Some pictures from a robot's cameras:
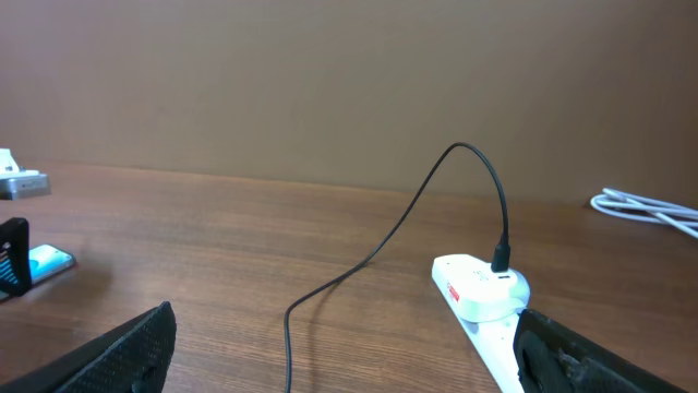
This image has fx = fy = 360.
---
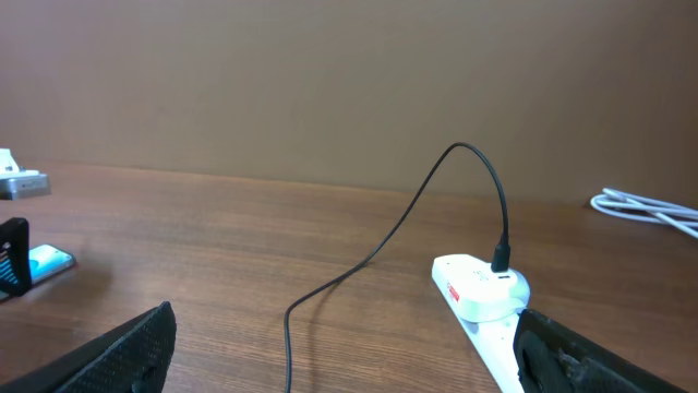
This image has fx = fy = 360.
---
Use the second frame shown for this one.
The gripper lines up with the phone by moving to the left.
